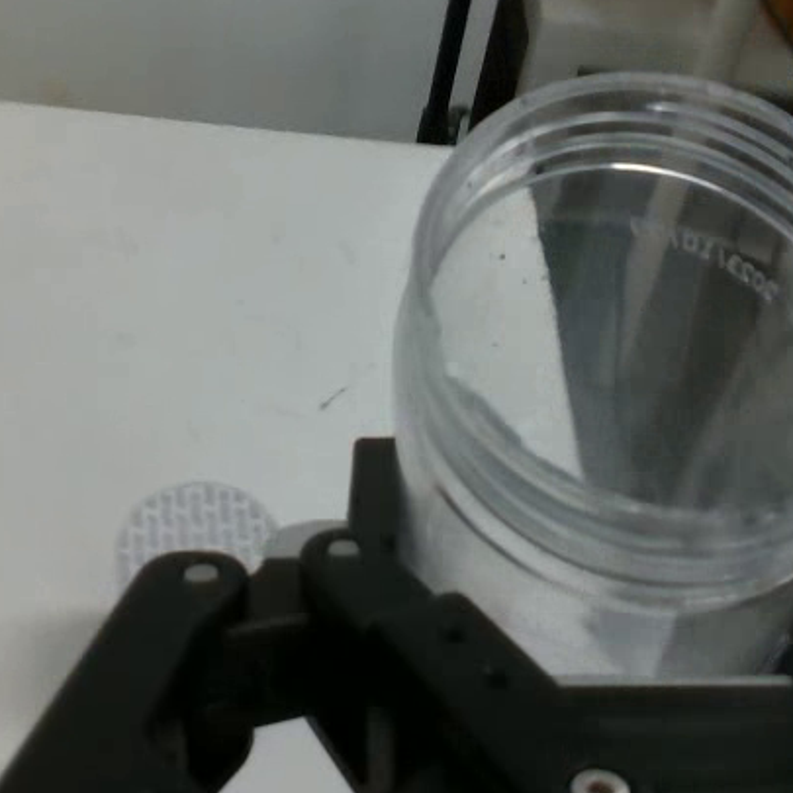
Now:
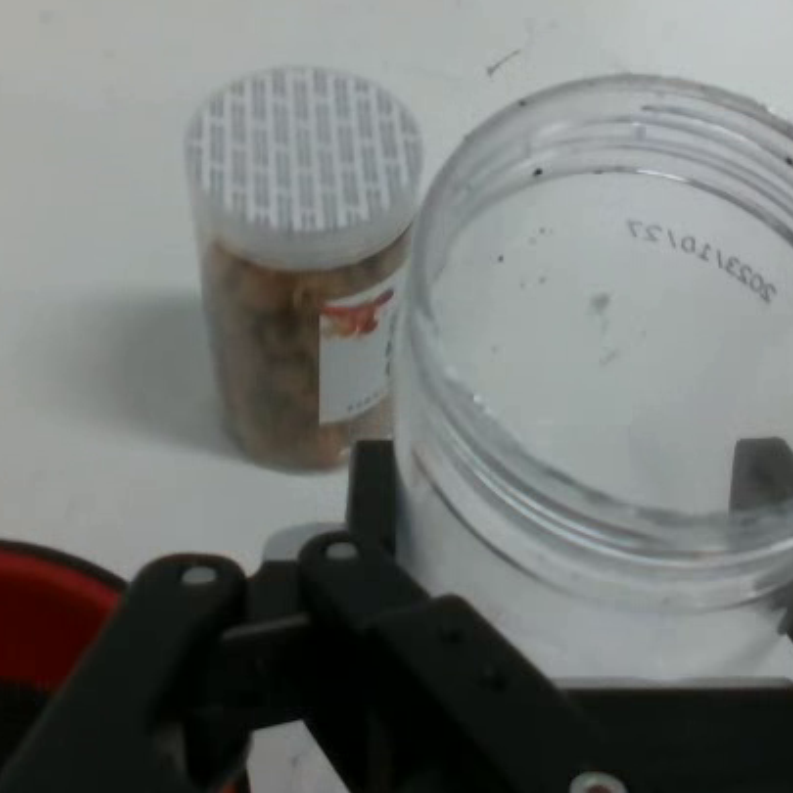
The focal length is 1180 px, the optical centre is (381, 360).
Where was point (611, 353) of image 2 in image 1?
hidden
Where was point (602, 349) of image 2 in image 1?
hidden
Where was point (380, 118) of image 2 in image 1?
[252, 523]
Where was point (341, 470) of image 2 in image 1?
hidden
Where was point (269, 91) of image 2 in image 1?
[173, 504]
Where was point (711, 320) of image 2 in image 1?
hidden
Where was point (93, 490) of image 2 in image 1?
hidden
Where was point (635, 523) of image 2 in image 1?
moved
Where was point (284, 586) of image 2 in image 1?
on the gripper
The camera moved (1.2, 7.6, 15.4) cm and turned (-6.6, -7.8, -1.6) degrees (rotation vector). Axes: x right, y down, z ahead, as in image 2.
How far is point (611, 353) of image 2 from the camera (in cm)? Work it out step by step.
Match in image 1: hidden, so can't triangulate
Depth ~ 19.1 cm
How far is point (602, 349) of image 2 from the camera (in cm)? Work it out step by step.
Match in image 1: hidden, so can't triangulate
Depth ~ 19.0 cm
